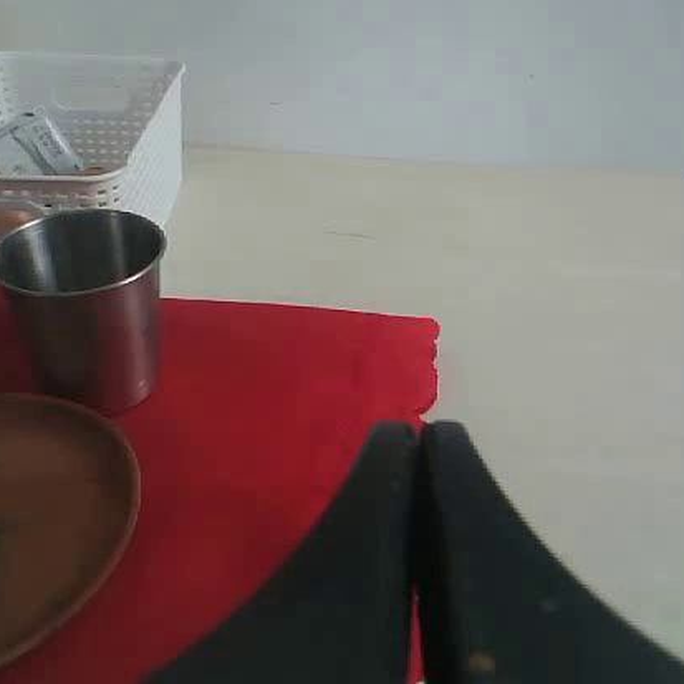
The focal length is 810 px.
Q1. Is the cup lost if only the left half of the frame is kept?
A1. no

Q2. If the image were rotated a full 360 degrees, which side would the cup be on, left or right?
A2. left

